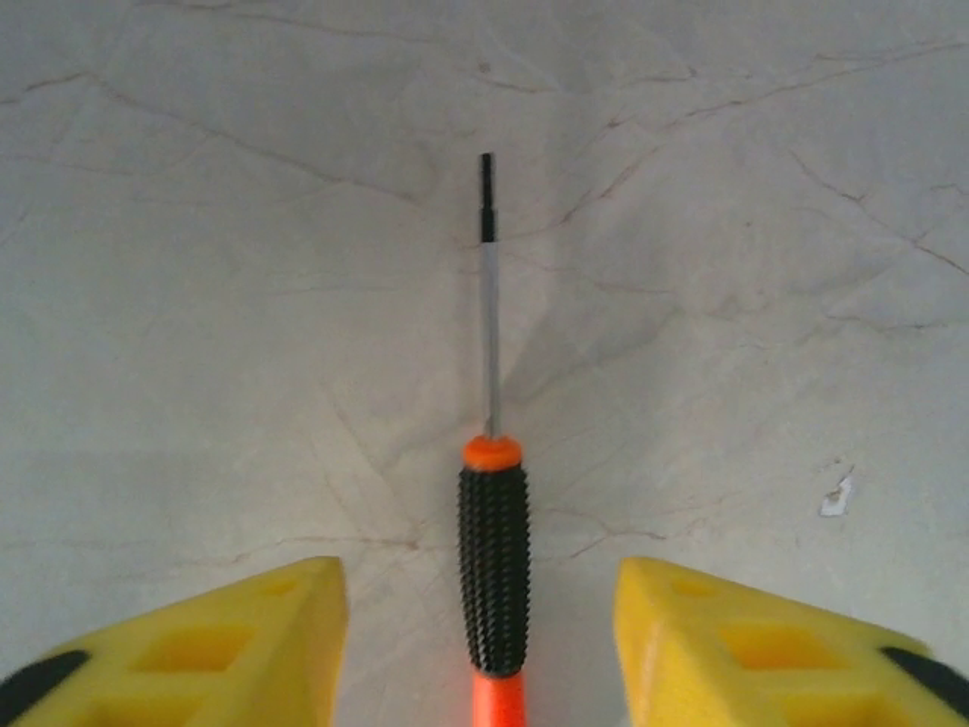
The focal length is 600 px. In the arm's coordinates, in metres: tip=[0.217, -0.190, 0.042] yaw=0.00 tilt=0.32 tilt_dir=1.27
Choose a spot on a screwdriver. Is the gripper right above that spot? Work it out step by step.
Screwdriver: pixel (492, 492)
Where the gripper would land: (471, 545)
Gap right in the picture ≈ 0.004 m
Gap up in the picture ≈ 0.011 m
Picture right, in the arm's axes = (cos(yaw), sin(yaw)) = (cos(0.00), sin(0.00)) = (1.000, 0.000)
Picture up, in the arm's axes = (-sin(yaw), cos(yaw)) = (0.000, 1.000)
Move = gap right * picture right + gap up * picture up = 0.004 * (1.000, 0.000) + 0.011 * (0.000, 1.000) = (0.004, 0.011) m
New position = tip + move = (0.217, -0.190) + (0.004, 0.011) = (0.221, -0.179) m
Length of the move = sqrt(0.004^2 + 0.011^2) = 0.012 m
Lined up (within 0.02 m)? 0.012 < 0.02, so yes
